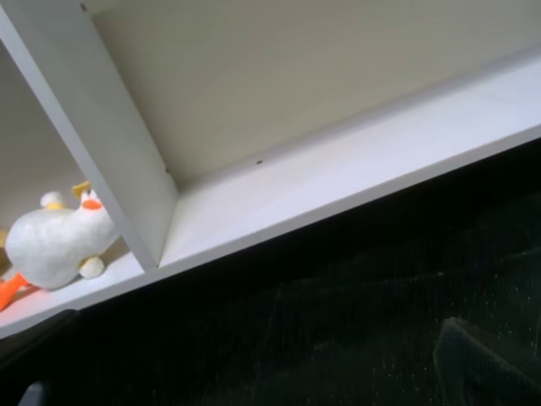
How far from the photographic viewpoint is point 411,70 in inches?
17.76

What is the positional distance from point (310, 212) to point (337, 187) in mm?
38

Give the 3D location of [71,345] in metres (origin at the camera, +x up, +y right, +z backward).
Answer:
(-0.034, -0.048, -0.087)

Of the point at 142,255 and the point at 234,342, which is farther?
the point at 234,342

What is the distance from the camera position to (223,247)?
0.309m

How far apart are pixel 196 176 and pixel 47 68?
24.0 cm

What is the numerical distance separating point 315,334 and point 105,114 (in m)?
0.270

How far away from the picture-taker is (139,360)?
1.204 feet

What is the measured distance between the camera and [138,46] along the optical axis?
1.337 ft

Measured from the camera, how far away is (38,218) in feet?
1.123

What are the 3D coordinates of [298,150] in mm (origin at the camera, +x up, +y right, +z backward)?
(63, 33, -444)

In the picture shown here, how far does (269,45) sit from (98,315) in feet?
1.305

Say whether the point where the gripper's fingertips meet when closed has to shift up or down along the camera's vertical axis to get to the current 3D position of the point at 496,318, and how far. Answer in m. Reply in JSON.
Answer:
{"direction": "down", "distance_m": 0.052}

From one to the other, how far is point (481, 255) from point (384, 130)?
0.524 feet

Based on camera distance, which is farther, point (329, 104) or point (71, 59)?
point (329, 104)

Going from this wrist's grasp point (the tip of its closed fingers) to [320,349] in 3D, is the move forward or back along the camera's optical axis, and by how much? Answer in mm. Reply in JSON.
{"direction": "forward", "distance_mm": 201}

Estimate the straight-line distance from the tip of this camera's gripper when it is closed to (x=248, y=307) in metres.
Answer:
0.288

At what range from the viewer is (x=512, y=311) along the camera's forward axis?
26.6 centimetres

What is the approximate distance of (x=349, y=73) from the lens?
1.459ft

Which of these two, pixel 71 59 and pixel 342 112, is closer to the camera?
pixel 71 59

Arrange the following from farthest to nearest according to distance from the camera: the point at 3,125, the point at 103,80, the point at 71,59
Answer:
the point at 3,125
the point at 103,80
the point at 71,59

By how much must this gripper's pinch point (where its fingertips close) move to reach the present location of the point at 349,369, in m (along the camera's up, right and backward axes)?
(-0.092, 0.061, -0.175)

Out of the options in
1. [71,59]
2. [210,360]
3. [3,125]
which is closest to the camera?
[71,59]

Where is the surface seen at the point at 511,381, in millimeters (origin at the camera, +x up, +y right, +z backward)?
(-34, 46, -71)

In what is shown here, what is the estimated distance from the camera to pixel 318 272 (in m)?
0.383

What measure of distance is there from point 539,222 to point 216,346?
312 millimetres

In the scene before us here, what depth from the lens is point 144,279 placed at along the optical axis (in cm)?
32.0
